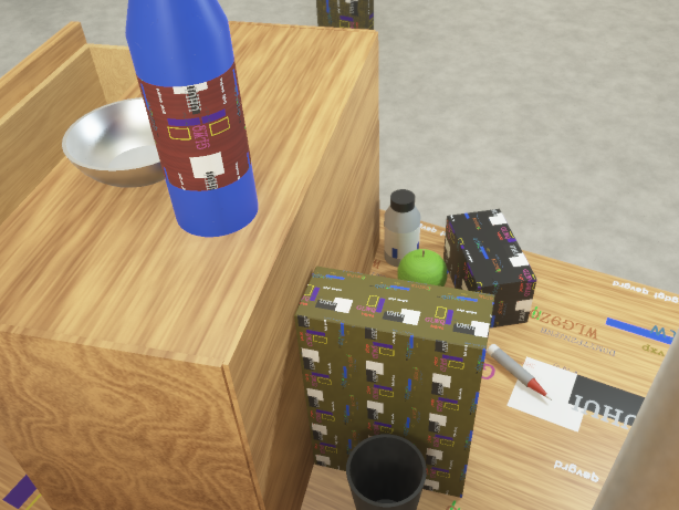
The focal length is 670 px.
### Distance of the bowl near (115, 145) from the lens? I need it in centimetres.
54.6

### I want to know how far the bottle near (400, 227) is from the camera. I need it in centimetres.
81.1

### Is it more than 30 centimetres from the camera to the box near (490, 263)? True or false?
True

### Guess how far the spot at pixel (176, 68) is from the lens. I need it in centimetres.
38.3

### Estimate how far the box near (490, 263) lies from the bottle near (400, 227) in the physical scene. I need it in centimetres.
12.2

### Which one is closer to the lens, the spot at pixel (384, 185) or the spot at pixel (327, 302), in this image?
spot at pixel (327, 302)

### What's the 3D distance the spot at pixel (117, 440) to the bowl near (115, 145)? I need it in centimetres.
23.3

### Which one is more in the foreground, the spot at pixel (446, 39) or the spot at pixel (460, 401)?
spot at pixel (460, 401)

